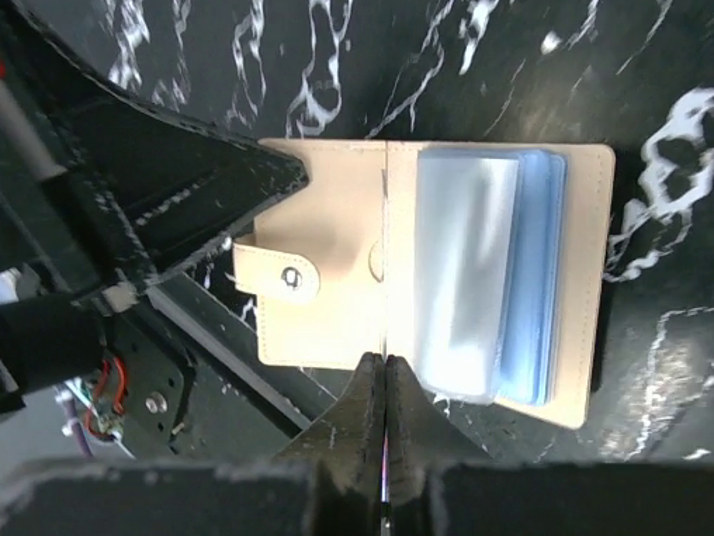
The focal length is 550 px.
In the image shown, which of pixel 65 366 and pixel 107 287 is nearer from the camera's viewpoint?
pixel 107 287

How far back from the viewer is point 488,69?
0.219 metres

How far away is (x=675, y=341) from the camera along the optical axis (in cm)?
19.4

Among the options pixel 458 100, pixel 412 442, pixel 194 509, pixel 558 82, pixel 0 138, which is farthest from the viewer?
pixel 458 100

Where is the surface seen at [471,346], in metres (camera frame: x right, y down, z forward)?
(0.043, 0.030, 0.205)

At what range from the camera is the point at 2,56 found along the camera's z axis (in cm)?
15.6

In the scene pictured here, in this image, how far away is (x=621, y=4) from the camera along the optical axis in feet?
0.615

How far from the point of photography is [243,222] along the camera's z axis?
229mm

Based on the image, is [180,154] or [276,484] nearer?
[276,484]

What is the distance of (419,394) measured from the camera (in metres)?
0.110

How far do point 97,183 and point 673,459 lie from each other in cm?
23.0

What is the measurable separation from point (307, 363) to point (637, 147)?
0.164 metres

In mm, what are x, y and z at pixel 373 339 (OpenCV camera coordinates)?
(8, 33, 249)

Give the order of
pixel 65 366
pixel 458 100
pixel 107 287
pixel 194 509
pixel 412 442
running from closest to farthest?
pixel 194 509 → pixel 412 442 → pixel 107 287 → pixel 458 100 → pixel 65 366

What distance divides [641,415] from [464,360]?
0.242 ft

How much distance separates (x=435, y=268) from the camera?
213mm

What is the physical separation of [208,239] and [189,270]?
13.5 cm

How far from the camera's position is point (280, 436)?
32.1cm

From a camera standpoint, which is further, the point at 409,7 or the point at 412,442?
the point at 409,7

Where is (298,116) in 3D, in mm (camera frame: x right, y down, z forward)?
(-28, -74, 276)

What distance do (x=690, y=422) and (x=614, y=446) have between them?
0.031m

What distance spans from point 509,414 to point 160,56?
0.890ft

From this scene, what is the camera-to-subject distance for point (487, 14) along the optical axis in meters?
0.215
